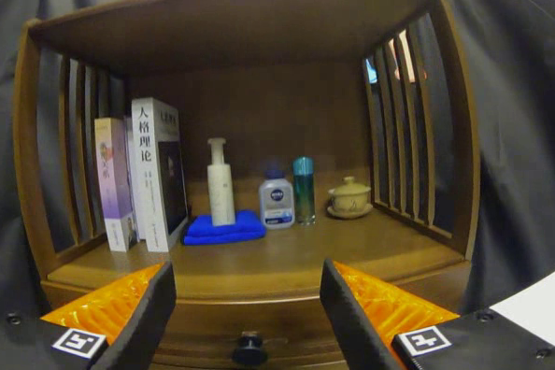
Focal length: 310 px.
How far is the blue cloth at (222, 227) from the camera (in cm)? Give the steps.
True size ≈ 12.6 cm
Endpoints: (186, 232), (261, 223)
Apparent size = √((261 − 186)² + (232 − 223)²) = 76 px
Depth = focal length × true size / apparent size = 310 × 12.6 / 76 = 51.4 cm
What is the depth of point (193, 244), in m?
0.47
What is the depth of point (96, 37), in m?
0.39
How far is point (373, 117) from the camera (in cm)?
61.1
